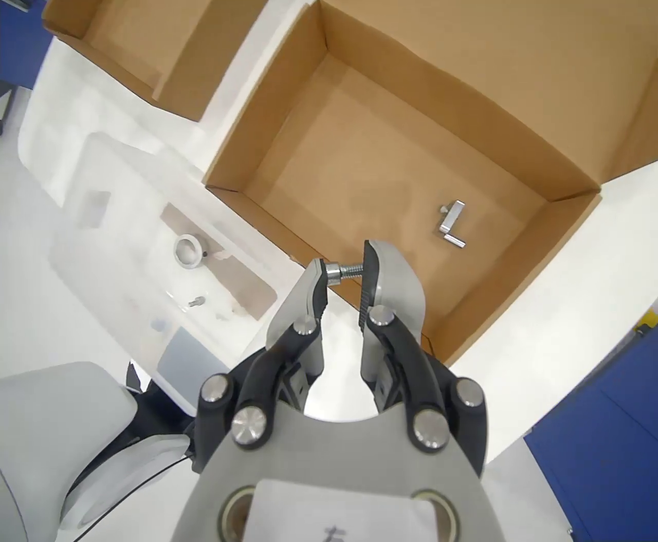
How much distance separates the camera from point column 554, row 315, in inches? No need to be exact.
roughly 11 inches
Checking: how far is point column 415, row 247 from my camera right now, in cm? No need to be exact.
roughly 29 centimeters
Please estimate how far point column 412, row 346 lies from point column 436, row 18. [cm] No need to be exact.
roughly 29 centimeters
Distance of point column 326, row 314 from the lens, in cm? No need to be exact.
roughly 33 centimeters
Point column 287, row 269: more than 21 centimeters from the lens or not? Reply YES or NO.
YES
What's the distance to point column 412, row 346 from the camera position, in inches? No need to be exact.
roughly 3 inches
